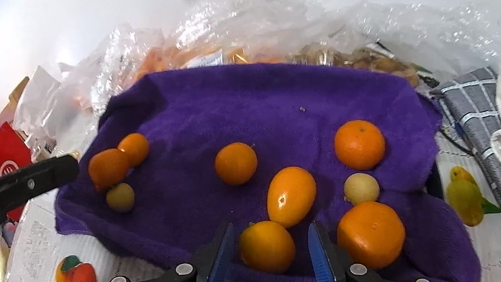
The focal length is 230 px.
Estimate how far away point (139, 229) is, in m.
0.160
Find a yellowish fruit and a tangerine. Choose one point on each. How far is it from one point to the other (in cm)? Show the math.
Yellowish fruit: pixel (291, 188), depth ≈ 14.0 cm
Tangerine: pixel (358, 142), depth ≈ 15.6 cm
Offset across the image ≈ 6.0 cm
Depth offset = 15.6 - 14.0 = 1.6 cm
Total distance = sqrt(offset across the image^2 + depth offset^2) = sqrt(6.0^2 + 1.6^2) = 6.2 cm
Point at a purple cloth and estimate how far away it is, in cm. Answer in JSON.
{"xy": [287, 109], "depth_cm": 22.3}
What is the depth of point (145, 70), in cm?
25.6
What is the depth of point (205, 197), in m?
0.173
